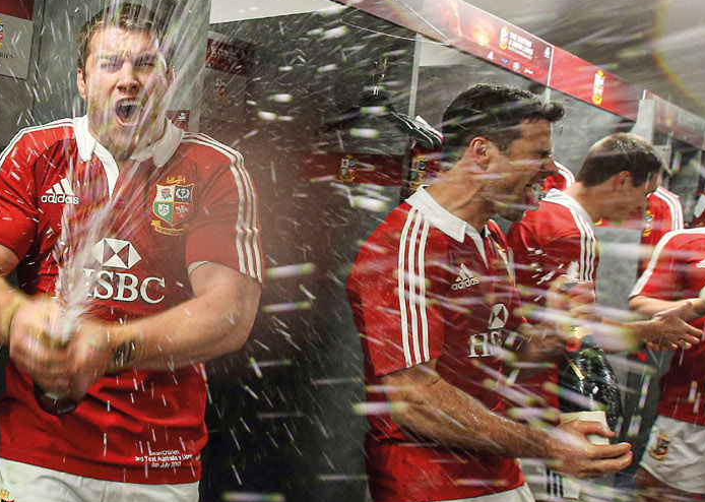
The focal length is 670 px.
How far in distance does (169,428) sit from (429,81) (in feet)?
4.40

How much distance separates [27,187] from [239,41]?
83cm

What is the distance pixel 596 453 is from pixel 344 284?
668 millimetres

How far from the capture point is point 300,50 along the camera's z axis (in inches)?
57.1

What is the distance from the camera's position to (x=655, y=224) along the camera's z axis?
4.52 feet

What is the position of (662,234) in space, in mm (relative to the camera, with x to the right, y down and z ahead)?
(569, -29, 1237)

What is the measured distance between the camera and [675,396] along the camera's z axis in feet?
4.44

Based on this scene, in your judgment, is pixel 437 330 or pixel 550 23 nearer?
pixel 437 330

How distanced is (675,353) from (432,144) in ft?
2.02

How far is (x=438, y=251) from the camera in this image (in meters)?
0.85

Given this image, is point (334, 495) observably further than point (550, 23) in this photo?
No

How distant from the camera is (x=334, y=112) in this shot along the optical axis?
4.56 feet

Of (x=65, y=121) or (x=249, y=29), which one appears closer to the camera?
(x=65, y=121)

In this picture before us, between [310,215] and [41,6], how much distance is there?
2.07ft

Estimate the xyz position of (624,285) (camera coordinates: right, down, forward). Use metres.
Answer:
(0.62, 0.08, 1.53)

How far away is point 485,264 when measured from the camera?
2.96ft

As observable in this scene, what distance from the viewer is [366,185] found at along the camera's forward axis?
1333 millimetres

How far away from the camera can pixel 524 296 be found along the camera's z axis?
3.65ft

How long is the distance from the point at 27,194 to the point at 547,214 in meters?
0.90

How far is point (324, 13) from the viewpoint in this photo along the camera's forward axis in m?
1.42

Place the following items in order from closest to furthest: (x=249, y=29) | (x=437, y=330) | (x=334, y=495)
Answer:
(x=437, y=330)
(x=334, y=495)
(x=249, y=29)

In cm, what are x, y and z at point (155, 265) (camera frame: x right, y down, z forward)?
(-25, 2, 84)

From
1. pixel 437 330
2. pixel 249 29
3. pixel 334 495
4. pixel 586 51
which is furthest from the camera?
pixel 586 51
